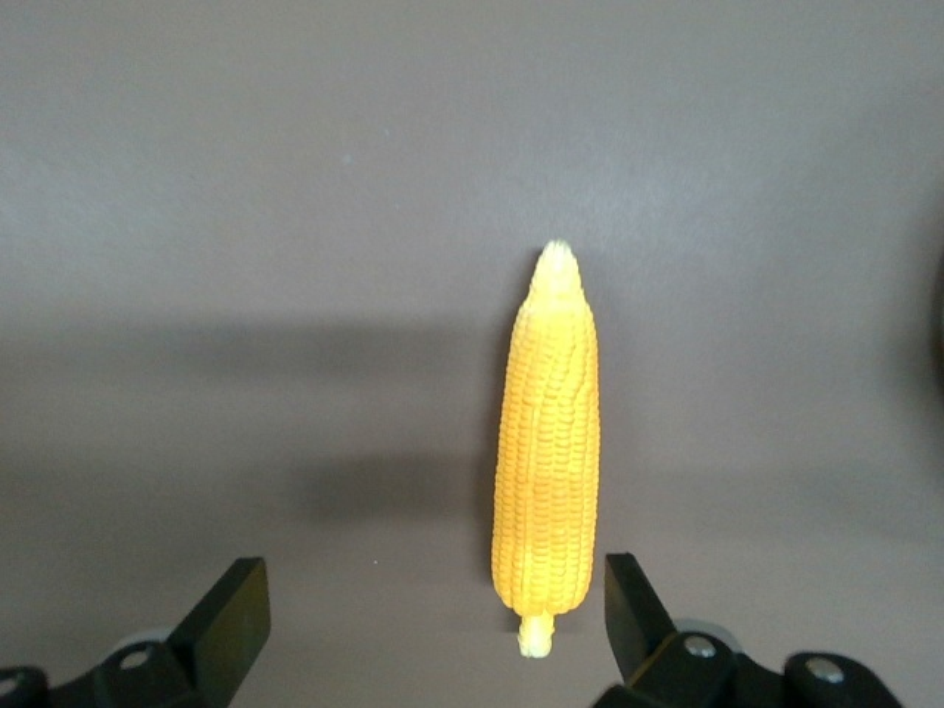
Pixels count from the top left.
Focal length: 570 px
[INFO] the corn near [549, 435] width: 42 millimeters.
